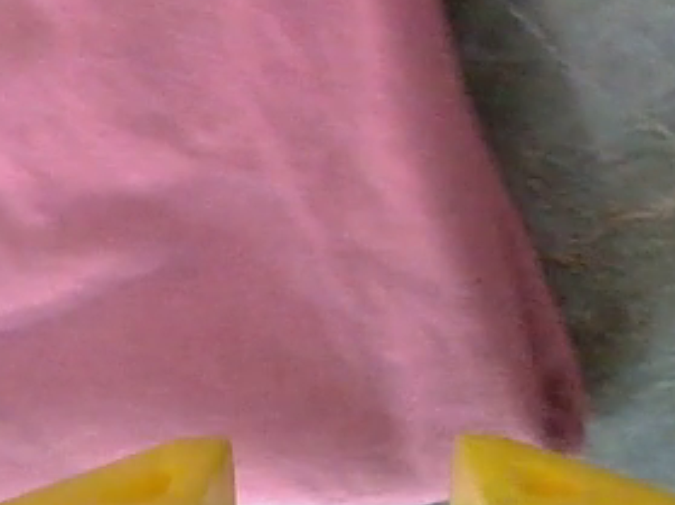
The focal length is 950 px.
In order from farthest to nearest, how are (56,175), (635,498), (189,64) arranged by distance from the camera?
(56,175), (189,64), (635,498)

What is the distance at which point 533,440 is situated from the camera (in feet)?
0.39

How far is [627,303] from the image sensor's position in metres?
0.12

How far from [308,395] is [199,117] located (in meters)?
0.04

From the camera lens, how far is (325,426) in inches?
5.39

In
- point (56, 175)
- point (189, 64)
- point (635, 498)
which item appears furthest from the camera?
point (56, 175)

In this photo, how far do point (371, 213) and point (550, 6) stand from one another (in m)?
0.03

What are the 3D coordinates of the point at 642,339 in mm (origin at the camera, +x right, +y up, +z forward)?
(37, -10, 117)

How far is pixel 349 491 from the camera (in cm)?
13.7

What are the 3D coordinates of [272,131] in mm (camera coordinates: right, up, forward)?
(-9, 17, 128)

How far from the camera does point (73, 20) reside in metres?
0.14

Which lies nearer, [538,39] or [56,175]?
[538,39]

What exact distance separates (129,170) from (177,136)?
0.01 meters

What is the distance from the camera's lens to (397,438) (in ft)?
0.43

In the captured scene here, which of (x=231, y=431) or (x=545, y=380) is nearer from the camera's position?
(x=545, y=380)

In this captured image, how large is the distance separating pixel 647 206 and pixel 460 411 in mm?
35

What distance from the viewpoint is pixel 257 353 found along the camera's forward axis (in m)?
0.14

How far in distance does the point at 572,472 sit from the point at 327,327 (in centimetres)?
5.4

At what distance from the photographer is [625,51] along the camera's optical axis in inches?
4.19

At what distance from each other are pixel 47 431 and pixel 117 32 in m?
0.08

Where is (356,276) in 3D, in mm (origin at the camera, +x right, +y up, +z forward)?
(3, -3, 127)

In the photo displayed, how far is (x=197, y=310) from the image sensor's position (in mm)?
147

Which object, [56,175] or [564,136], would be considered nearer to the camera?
[564,136]
